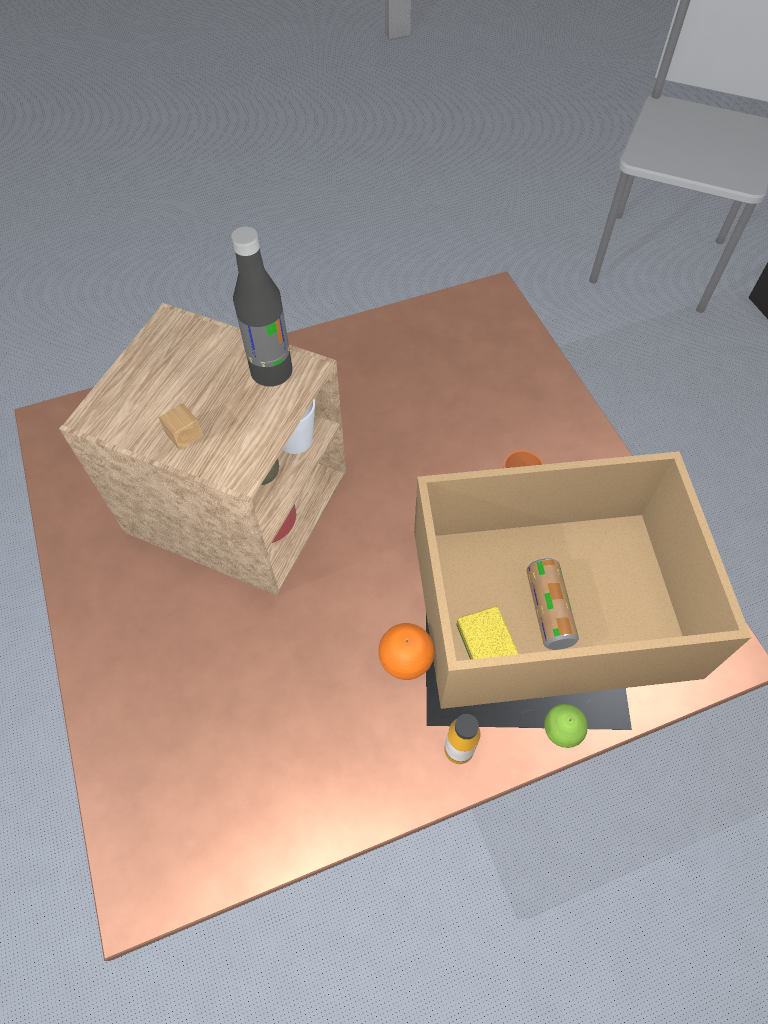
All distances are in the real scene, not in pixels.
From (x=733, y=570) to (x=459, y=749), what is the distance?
138.8 cm

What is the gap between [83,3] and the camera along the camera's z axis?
3677 mm

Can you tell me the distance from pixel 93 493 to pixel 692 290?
7.241 ft

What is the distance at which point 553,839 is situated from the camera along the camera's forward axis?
1707mm

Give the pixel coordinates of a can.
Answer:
[552,604]

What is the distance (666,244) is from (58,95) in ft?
8.762

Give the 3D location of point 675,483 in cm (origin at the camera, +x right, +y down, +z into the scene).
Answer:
(44.0, -4.3, 112.0)

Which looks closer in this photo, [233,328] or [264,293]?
[264,293]

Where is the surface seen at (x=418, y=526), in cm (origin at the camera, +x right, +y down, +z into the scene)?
(5.4, 2.3, 116.2)

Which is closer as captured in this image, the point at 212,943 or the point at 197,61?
the point at 212,943

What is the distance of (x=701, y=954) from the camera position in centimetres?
158.9

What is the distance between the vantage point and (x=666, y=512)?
1.161 meters

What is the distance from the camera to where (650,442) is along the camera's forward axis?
7.486ft

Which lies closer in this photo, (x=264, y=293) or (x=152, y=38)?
(x=264, y=293)

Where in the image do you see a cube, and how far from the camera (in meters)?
[181,426], 0.960 meters

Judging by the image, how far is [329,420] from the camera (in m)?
1.186

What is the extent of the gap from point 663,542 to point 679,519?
7.5 centimetres

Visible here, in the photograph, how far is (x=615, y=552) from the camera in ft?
4.011

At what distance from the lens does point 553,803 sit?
174.7 centimetres
